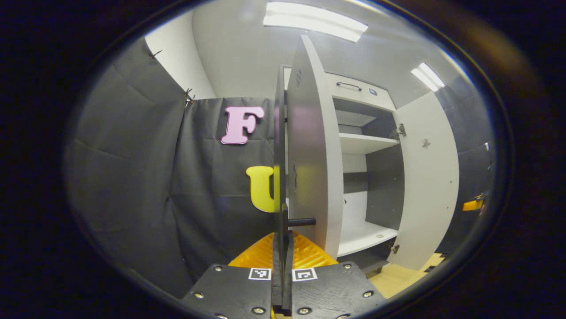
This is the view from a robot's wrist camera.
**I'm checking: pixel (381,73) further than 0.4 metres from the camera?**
Yep

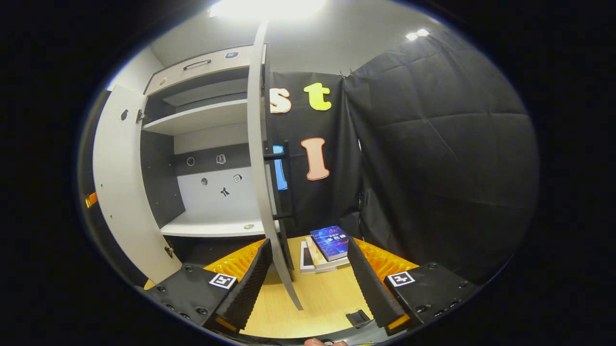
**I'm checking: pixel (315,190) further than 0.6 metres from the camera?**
Yep

